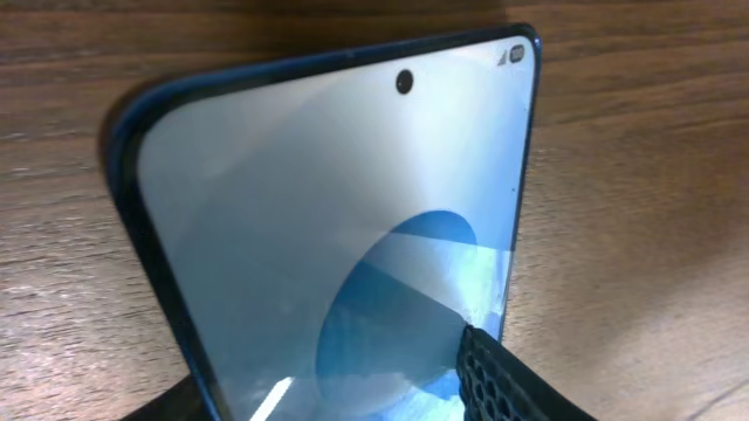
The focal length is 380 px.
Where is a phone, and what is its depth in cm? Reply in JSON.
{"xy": [316, 173], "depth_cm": 6.4}
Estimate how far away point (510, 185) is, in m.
0.085
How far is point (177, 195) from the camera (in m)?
0.056
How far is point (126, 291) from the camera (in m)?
0.082
